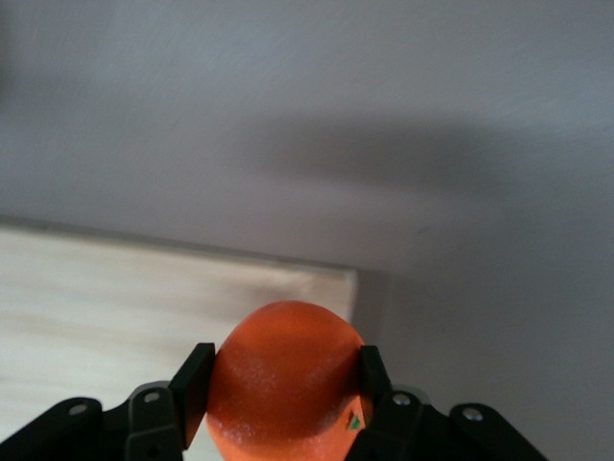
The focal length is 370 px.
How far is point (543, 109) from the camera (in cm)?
19.4
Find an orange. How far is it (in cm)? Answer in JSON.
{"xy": [284, 400], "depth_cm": 12.8}
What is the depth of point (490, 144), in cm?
20.0
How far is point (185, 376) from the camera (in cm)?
12.8
